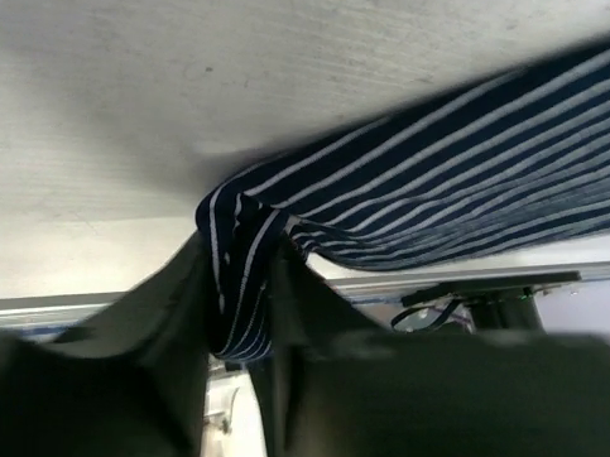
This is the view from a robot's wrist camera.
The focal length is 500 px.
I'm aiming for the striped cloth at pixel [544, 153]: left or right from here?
right
